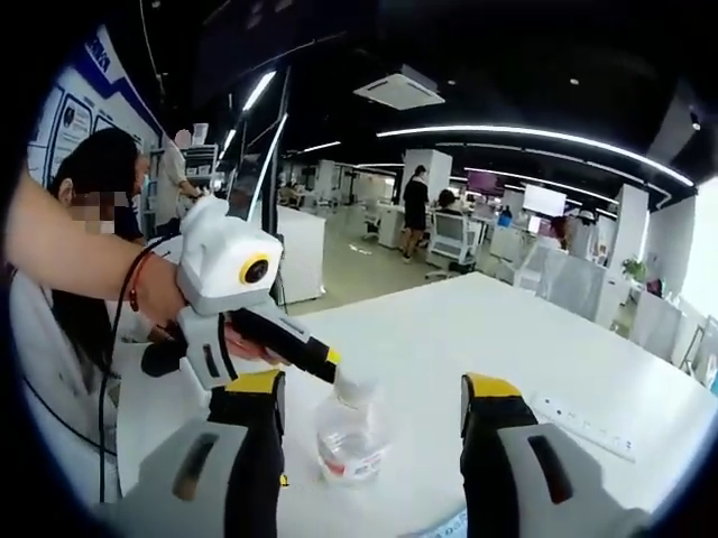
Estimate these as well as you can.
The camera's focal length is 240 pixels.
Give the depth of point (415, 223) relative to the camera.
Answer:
About 3.47 m
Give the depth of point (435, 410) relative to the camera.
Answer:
About 0.29 m
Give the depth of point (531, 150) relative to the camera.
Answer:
About 3.73 m
